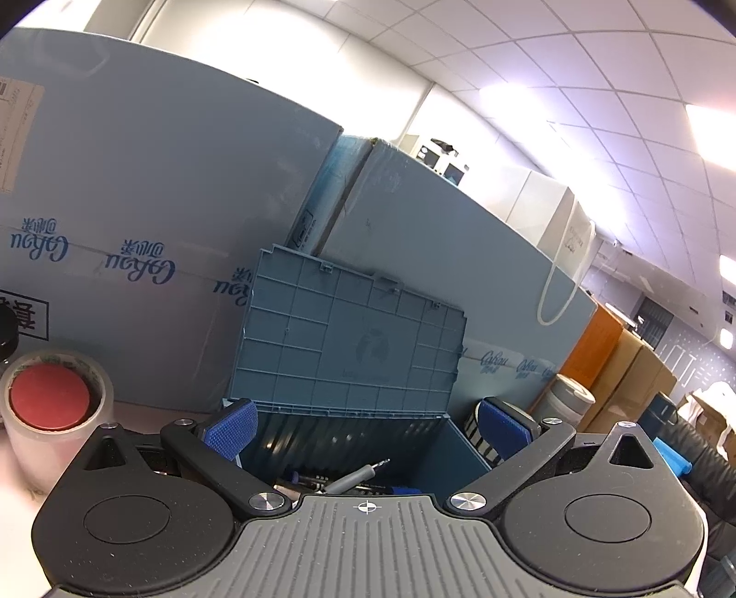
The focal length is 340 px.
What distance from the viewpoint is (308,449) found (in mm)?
242

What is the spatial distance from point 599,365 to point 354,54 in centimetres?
388.6

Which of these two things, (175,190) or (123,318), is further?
(123,318)

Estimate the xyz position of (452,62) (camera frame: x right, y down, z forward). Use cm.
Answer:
(82.8, -256.6, 267.1)

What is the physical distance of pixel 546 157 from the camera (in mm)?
3739

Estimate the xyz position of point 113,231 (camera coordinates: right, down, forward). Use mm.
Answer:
(-171, -58, 177)

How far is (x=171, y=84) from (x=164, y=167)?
2.15 inches

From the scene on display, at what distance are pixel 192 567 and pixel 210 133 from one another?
0.220m

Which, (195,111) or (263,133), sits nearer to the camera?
(195,111)

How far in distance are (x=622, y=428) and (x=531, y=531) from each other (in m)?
0.059

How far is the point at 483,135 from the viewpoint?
12.516 feet

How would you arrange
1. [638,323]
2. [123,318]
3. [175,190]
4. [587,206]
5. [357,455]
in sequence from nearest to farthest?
1. [175,190]
2. [123,318]
3. [357,455]
4. [587,206]
5. [638,323]

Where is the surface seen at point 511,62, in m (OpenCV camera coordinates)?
(1.203, -2.170, 2.127)

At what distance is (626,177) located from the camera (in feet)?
8.873

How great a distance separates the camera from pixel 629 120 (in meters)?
1.802

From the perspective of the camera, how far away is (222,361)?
26.8cm

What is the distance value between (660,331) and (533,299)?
21.431 ft

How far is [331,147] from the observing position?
217mm

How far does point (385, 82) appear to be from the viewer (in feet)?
10.542

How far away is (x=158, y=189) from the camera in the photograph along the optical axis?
17.9 centimetres

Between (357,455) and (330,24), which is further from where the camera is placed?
(330,24)

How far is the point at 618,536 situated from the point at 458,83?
4.165 m

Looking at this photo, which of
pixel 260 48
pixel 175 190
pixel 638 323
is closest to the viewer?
pixel 175 190
